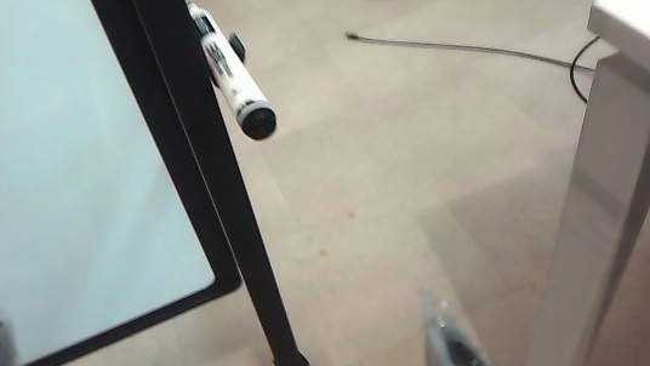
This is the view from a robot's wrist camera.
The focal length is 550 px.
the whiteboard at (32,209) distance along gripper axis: 15.2cm
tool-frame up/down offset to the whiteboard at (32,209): 10.9cm down
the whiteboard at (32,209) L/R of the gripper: Left
